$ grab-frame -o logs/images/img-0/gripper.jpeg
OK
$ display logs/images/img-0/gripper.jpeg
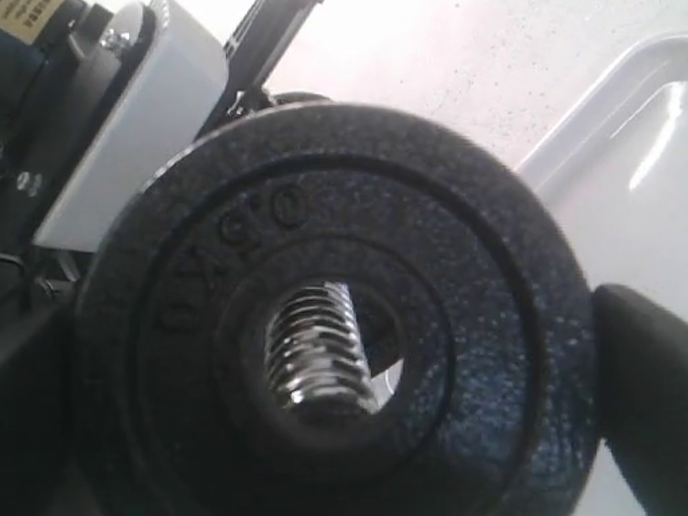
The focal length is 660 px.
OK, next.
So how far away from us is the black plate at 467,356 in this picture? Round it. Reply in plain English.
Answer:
Looking through the camera, the black plate at 467,356 is about 10cm away.
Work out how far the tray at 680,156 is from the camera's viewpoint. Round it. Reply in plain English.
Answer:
The tray at 680,156 is at a depth of 30cm.
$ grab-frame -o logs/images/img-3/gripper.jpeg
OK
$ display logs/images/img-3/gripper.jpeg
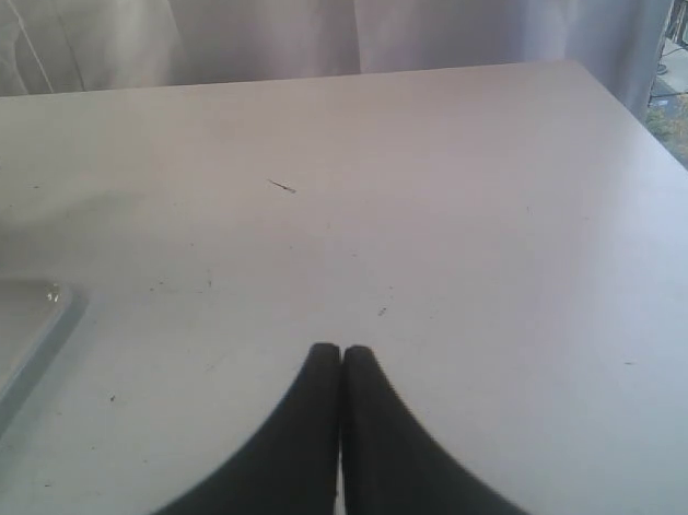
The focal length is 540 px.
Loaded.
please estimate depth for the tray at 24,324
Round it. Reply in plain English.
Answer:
In camera coordinates, the tray at 24,324 has a depth of 38cm.
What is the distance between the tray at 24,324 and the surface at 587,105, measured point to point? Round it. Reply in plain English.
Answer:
The vector from the tray at 24,324 to the surface at 587,105 has a length of 55cm.
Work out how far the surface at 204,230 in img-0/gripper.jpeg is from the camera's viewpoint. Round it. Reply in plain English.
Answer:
Along the camera's viewing axis, the surface at 204,230 in img-0/gripper.jpeg is 10cm out.
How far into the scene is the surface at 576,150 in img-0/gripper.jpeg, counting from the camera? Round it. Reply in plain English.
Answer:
The surface at 576,150 in img-0/gripper.jpeg is at a depth of 33cm.
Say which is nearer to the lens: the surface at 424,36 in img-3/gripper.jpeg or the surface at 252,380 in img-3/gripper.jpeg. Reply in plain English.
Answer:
Between the surface at 424,36 in img-3/gripper.jpeg and the surface at 252,380 in img-3/gripper.jpeg, the one closer to the camera is the surface at 252,380 in img-3/gripper.jpeg.
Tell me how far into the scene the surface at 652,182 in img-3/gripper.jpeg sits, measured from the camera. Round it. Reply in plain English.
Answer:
The surface at 652,182 in img-3/gripper.jpeg lies at roughly 45cm from the camera.
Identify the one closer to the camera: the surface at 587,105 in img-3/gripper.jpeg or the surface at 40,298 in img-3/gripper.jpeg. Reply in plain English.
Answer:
Between the surface at 587,105 in img-3/gripper.jpeg and the surface at 40,298 in img-3/gripper.jpeg, the one that comes first in depth is the surface at 40,298 in img-3/gripper.jpeg.
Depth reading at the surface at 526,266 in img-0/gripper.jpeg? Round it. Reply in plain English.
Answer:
Seen from the camera, the surface at 526,266 in img-0/gripper.jpeg lies at a depth of 10cm.
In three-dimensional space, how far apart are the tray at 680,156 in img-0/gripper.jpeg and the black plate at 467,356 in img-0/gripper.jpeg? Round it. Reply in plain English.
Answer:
The actual distance between the tray at 680,156 in img-0/gripper.jpeg and the black plate at 467,356 in img-0/gripper.jpeg is close to 24cm.
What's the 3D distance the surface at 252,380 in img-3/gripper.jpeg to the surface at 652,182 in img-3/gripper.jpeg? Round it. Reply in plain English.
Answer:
Taking depth into account, the surface at 252,380 in img-3/gripper.jpeg and the surface at 652,182 in img-3/gripper.jpeg are 36cm apart.
